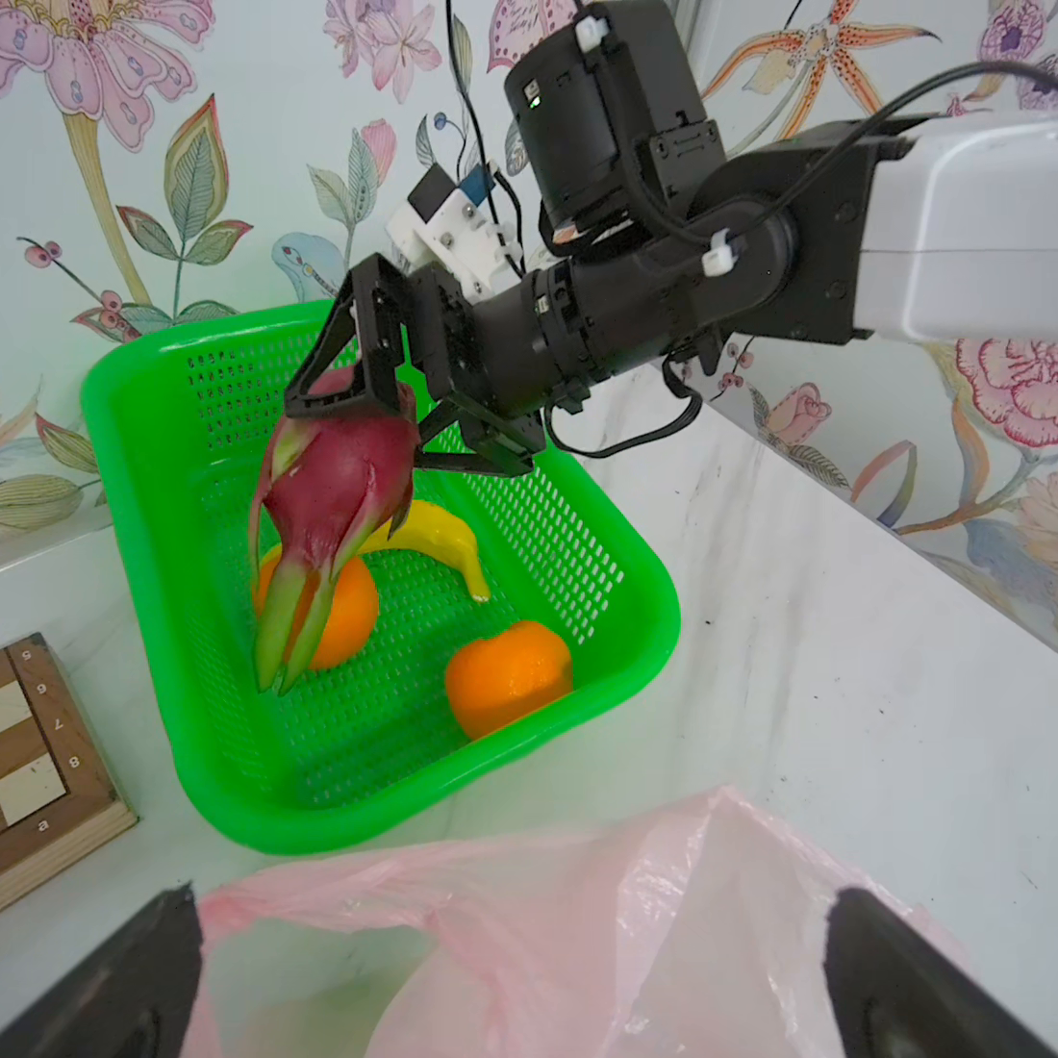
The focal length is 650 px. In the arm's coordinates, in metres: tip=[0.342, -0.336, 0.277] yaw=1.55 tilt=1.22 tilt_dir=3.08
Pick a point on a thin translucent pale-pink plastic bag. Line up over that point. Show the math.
Thin translucent pale-pink plastic bag: at (598, 1020)
Where the gripper would land: (465, 1054)
Gap right in the image ≈ 0.031 m
Gap up in the image ≈ 0.004 m
Image right, in the arm's axes = (cos(yaw), sin(yaw)) = (cos(1.55), sin(1.55)) = (0.021, 1.000)
Image up, in the arm's axes = (-sin(yaw), cos(yaw)) = (-1.000, 0.021)
Move = gap right × image right + gap up × image up = 0.031 × (0.021, 1.000) + 0.004 × (-1.000, 0.021) = (-0.003, 0.031) m
New position = tip + move = (0.342, -0.336) + (-0.003, 0.031) = (0.339, -0.305) m
Distance to move = √((-0.003)² + 0.031²) = 0.031 m
Already lined up (within 0.02 m)? 0.031 ≥ 0.02, so no
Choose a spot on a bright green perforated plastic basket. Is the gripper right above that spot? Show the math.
Bright green perforated plastic basket: at (144, 501)
Where the gripper would land: (465, 1054)
Gap right in the image ≈ -0.197 m
Gap up in the image ≈ 0.261 m
Image right, in the arm's axes = (cos(yaw), sin(yaw)) = (cos(1.55), sin(1.55)) = (0.021, 1.000)
Image up, in the arm's axes = (-sin(yaw), cos(yaw)) = (-1.000, 0.021)
Move = gap right × image right + gap up × image up = -0.197 × (0.021, 1.000) + 0.261 × (-1.000, 0.021) = (-0.265, -0.192) m
New position = tip + move = (0.342, -0.336) + (-0.265, -0.192) = (0.077, -0.528) m
Distance to move = √((-0.265)² + (-0.192)²) = 0.327 m
Lined up (within 0.02 m)? 0.327 ≥ 0.02, so no
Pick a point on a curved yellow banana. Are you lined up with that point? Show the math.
Curved yellow banana: at (449, 540)
Where the gripper would land: (465, 1054)
Gap right in the image ≈ -0.016 m
Gap up in the image ≈ 0.296 m
Image right, in the arm's axes = (cos(yaw), sin(yaw)) = (cos(1.55), sin(1.55)) = (0.021, 1.000)
Image up, in the arm's axes = (-sin(yaw), cos(yaw)) = (-1.000, 0.021)
Move = gap right × image right + gap up × image up = -0.016 × (0.021, 1.000) + 0.296 × (-1.000, 0.021) = (-0.296, -0.010) m
New position = tip + move = (0.342, -0.336) + (-0.296, -0.010) = (0.046, -0.346) m
Distance to move = √((-0.296)² + (-0.010)²) = 0.296 m
Lined up (within 0.02 m)? 0.296 ≥ 0.02, so no
